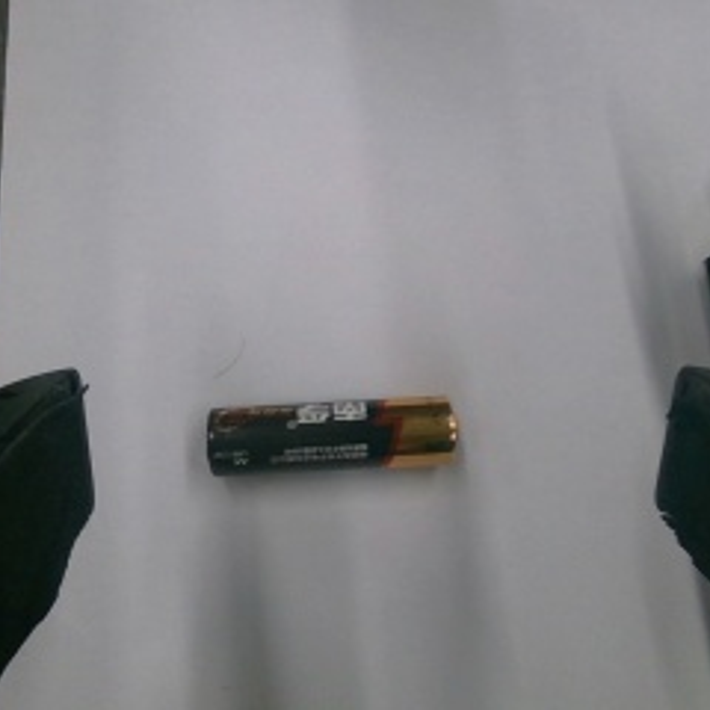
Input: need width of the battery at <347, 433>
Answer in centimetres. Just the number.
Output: 1.2
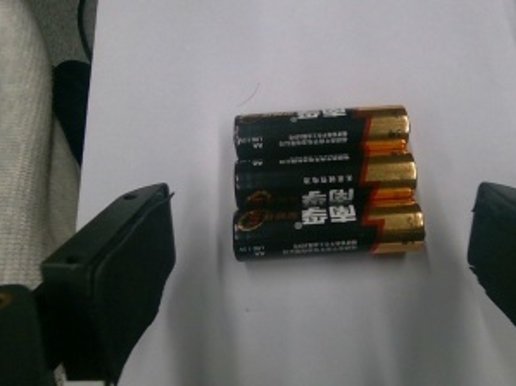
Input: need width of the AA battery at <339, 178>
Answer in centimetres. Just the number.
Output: 1.3
